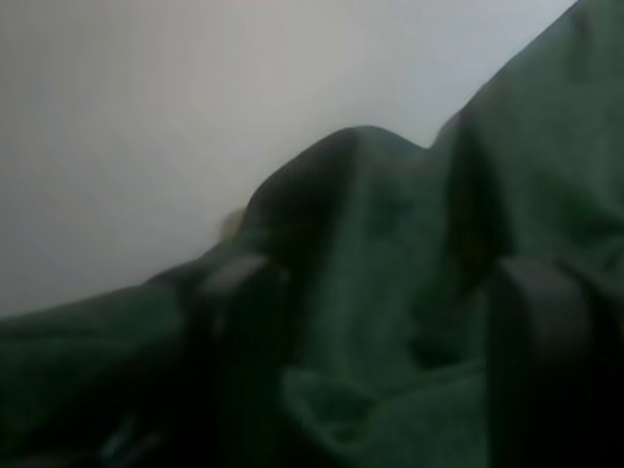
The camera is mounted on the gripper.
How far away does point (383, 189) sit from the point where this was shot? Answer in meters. 0.223 m
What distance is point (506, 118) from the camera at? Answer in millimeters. 240 mm
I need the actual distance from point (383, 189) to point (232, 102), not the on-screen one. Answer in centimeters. 5.5 cm
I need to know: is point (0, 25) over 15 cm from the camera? yes
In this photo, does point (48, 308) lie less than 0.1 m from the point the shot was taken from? no
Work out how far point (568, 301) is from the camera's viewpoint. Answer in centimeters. 9.3 cm
